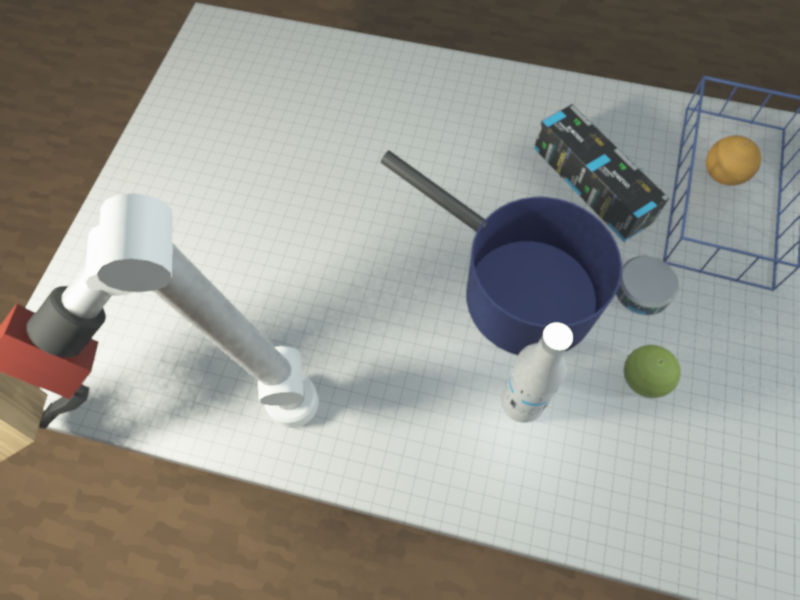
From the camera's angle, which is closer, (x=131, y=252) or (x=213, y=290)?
(x=131, y=252)

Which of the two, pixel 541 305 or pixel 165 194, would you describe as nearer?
pixel 541 305

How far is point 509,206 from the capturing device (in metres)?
0.928

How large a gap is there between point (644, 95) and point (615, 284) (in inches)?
18.05

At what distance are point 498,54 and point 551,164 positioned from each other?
1.102 metres

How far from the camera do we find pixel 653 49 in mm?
2055

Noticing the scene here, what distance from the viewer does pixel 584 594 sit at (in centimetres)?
137.9

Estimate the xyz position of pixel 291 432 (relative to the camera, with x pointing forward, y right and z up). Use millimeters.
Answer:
(899, -147, -179)

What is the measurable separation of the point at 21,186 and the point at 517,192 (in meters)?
1.460

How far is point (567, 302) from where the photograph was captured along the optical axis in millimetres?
979

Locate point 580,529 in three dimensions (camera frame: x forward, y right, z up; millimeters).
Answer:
(843, 229, -291)

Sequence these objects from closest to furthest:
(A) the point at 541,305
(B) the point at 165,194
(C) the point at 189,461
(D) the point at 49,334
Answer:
(D) the point at 49,334, (C) the point at 189,461, (A) the point at 541,305, (B) the point at 165,194

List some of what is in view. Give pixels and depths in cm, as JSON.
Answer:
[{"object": "pot", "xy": [530, 264], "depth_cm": 100.7}, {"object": "box", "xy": [599, 172], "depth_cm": 100.2}]

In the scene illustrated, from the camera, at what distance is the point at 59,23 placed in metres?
2.114

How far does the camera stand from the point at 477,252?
96.2cm

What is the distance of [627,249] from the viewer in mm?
1023

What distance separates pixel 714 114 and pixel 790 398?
50.1 centimetres

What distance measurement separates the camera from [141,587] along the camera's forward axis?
1.388 m
